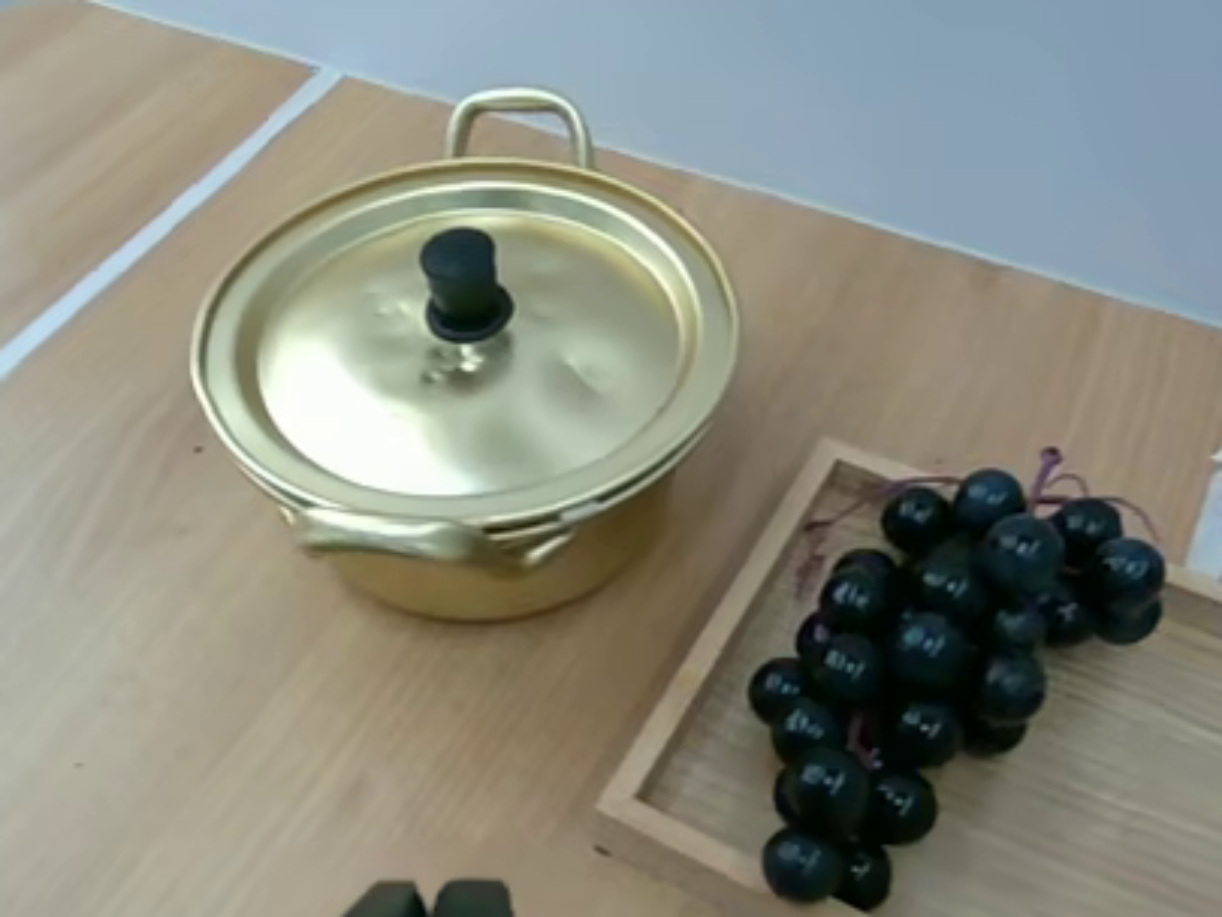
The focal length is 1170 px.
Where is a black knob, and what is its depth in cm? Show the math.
Pixel: (469, 309)
Edges: (444, 230), (478, 340)
Size in pixels = sqrt((478 - 444)^2 + (340 - 230)^2) = 115 px
True size: about 3.3 cm
Distance = focal length * true size / size in pixels = 1170 * 3.3 / 115 = 33.6 cm
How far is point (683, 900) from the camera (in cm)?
33.2
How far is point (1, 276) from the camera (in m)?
0.51
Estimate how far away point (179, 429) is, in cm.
45.1
